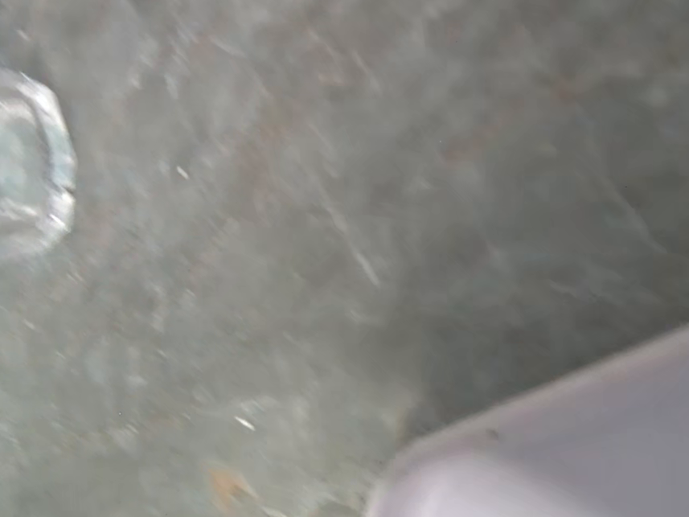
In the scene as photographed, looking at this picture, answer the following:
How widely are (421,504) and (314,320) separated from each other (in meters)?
0.045

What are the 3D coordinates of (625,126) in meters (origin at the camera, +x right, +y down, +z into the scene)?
(0.043, -0.019, 0.091)

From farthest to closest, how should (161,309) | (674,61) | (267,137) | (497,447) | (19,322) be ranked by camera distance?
(19,322) > (161,309) > (267,137) > (497,447) > (674,61)

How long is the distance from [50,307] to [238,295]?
12.2cm

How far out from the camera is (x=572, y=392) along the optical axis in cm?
10.0

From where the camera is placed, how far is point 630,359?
0.311 ft

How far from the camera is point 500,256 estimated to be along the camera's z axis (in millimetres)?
105

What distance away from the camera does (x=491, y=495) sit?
0.111 meters

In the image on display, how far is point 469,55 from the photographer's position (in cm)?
10.3

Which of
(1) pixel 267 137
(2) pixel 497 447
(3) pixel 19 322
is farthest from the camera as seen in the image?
(3) pixel 19 322

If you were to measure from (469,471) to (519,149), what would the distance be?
0.060 meters

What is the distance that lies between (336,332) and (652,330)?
0.208 ft

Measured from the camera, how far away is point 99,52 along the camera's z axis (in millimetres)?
172

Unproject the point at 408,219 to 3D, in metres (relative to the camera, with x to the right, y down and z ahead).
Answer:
(0.012, -0.007, 0.115)

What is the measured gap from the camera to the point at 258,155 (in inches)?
5.41

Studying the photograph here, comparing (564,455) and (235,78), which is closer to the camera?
(564,455)

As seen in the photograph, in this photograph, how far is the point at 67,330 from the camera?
0.705ft

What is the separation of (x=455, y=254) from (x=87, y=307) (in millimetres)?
154

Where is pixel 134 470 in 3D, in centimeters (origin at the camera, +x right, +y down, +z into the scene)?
(-8.2, 7.7, 19.9)

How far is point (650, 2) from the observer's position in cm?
8.7

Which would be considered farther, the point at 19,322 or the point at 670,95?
the point at 19,322

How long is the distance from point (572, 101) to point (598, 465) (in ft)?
0.190

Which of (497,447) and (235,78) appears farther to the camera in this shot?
(235,78)
